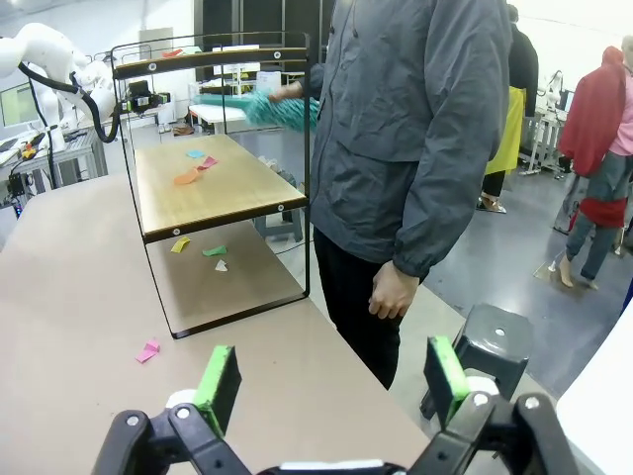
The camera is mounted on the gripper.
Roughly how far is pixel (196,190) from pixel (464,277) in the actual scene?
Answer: 1.82 m.
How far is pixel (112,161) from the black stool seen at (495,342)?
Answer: 3.92 m.
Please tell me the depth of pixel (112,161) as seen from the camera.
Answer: 3.43 m.
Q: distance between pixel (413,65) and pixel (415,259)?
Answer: 0.30 m.
